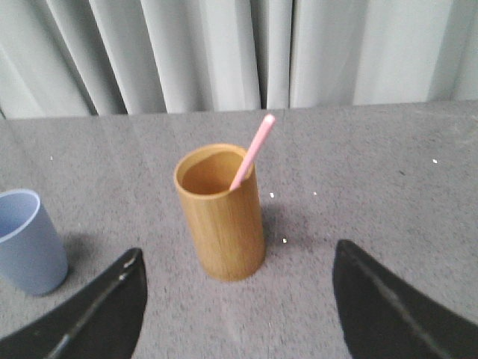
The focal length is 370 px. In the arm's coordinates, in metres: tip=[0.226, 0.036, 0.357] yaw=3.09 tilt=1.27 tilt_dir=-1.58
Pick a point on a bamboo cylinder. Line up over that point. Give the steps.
Bamboo cylinder: pixel (225, 220)
Where the gripper would land: below the picture
Gap right in the picture: about -0.041 m
Gap up in the picture: about 0.169 m
Picture right, in the arm's axes = (cos(yaw), sin(yaw)) = (cos(3.09), sin(3.09)) = (-0.999, 0.052)
Picture up, in the arm's axes = (-sin(yaw), cos(yaw)) = (-0.052, -0.999)
Move = gap right * picture right + gap up * picture up = -0.041 * (-0.999, 0.052) + 0.169 * (-0.052, -0.999) = (0.032, -0.171) m
New position = tip + move = (0.226, 0.036) + (0.032, -0.171) = (0.258, -0.135) m
Distance to move = sqrt(0.032^2 + (-0.171)^2) = 0.174 m
Lined up already (within 0.02 m)? 0.174 >= 0.02, so no
